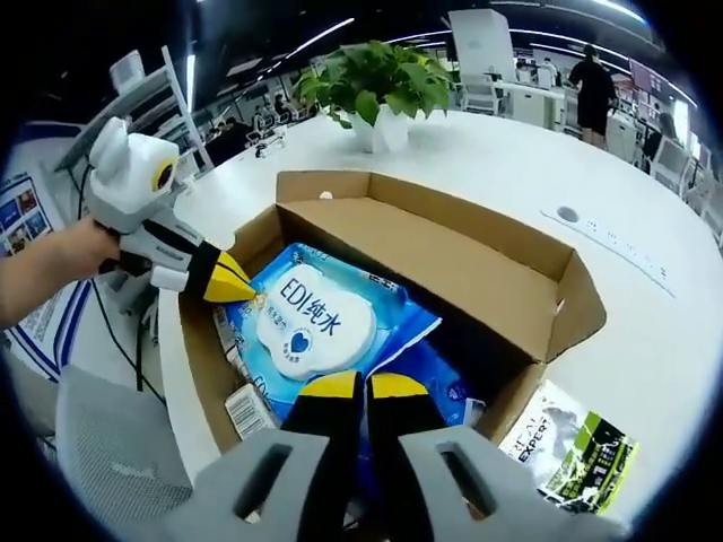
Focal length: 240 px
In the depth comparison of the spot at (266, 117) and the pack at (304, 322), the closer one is the pack at (304, 322).
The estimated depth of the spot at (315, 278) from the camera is 7 inches.
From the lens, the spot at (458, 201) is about 10 inches away.
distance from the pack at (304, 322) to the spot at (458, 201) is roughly 8 inches
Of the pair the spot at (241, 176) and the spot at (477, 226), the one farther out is the spot at (241, 176).
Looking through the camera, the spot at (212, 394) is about 5 inches away.
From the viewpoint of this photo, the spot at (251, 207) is 20 inches away.
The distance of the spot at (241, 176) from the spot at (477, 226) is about 33 inches.
